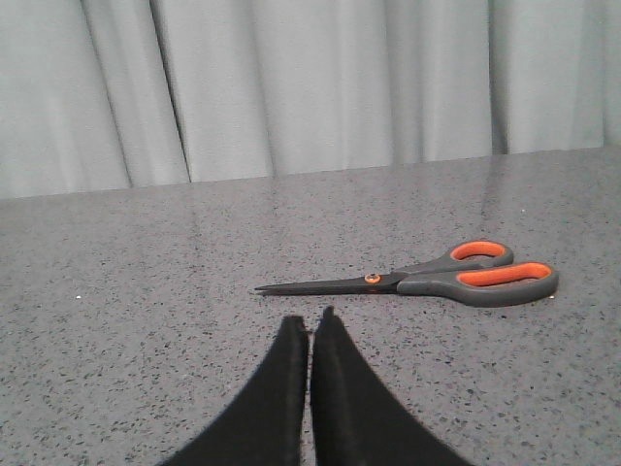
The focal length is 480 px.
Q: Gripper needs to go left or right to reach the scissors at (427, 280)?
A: right
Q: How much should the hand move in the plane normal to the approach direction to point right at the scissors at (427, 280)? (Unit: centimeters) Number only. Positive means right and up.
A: (8.0, -8.1)
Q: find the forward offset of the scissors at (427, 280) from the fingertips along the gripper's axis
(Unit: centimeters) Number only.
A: 18.4
